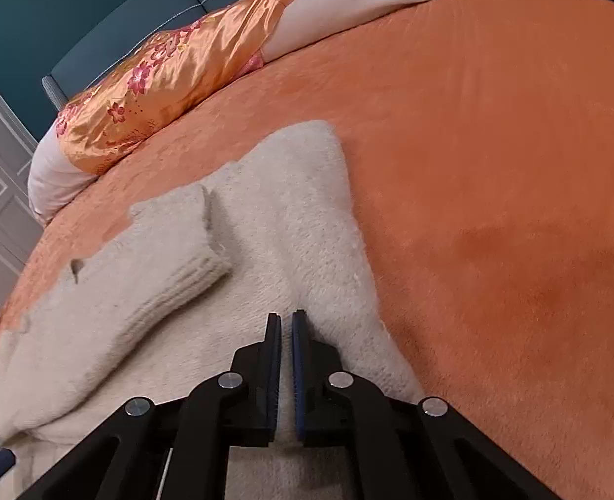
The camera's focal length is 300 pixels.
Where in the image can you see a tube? There isn't a tube in this view.
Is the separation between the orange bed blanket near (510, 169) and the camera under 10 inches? Yes.
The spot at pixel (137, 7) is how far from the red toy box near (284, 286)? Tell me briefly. I don't see a red toy box.
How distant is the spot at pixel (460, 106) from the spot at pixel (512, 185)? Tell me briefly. That's roughly 4 inches.
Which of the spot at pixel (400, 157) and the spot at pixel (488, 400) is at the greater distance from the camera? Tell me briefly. Looks like the spot at pixel (400, 157).
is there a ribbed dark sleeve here No.
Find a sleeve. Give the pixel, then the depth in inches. (180, 258), 6 inches
